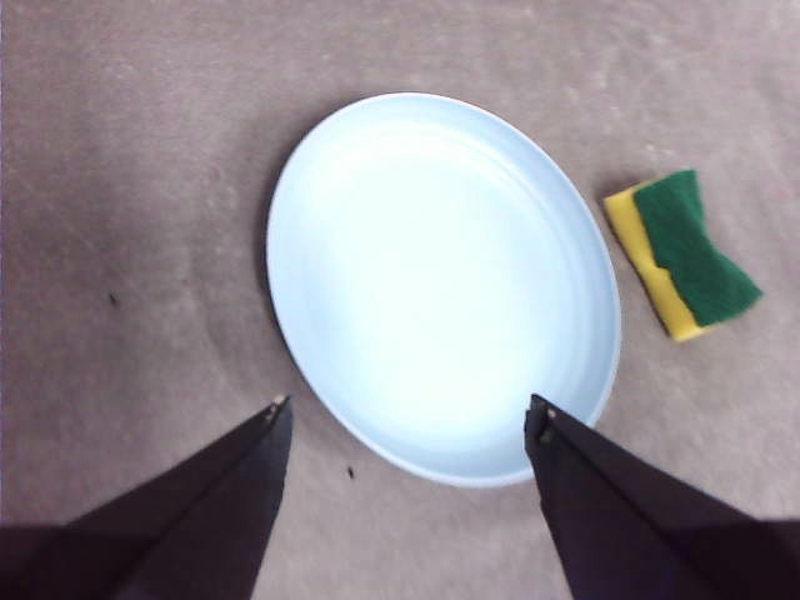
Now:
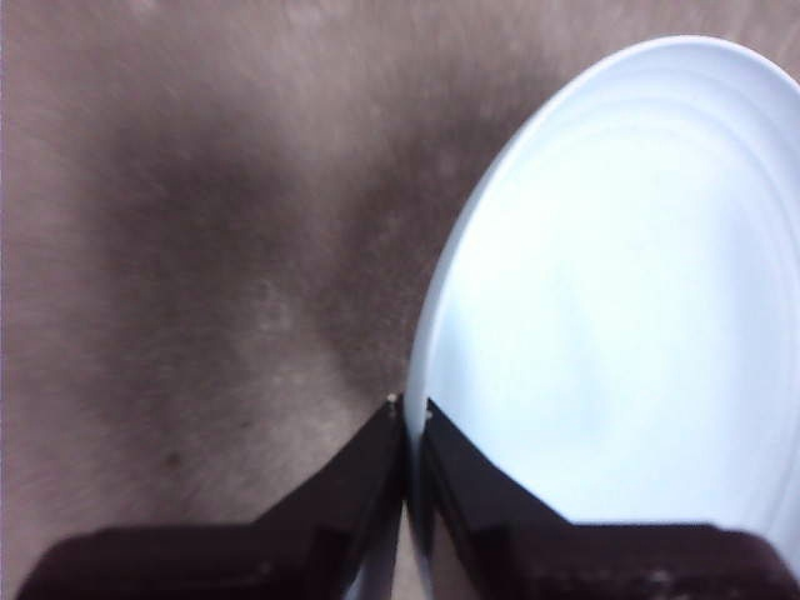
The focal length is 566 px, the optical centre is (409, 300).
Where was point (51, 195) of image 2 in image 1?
[33, 59]
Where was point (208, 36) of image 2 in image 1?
out of view
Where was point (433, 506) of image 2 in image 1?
on the gripper
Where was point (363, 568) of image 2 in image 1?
on the gripper
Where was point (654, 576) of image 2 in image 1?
on the gripper
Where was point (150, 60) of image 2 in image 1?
out of view
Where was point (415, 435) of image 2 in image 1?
on the gripper
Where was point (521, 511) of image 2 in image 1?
on the gripper
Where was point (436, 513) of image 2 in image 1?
on the gripper
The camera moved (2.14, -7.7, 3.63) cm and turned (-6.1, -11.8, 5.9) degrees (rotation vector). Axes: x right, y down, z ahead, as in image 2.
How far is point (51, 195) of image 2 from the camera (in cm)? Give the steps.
Same point in image 1: (33, 59)
Lens distortion: small
Corrected for the turn = (33, 59) rotated by (6.1, 11.8, -5.9) degrees = (147, 48)
Parallax in y = 48 − 195 = -147 px
Pixels from centre = 48 − 300 = -252 px
Depth = (focal length × move down − pixels from centre × move ahead) / parallax = (566 × (-7.7) − (-252) × 3.63) / (-147) = (-4358.2 − (-914.76)) / (-147) = -3443.44 / (-147) = 23.4 cm
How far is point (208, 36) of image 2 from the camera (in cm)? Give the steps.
Same point in image 1: out of view, so can't triangulate
Depth by eye ≈ 26.4 cm
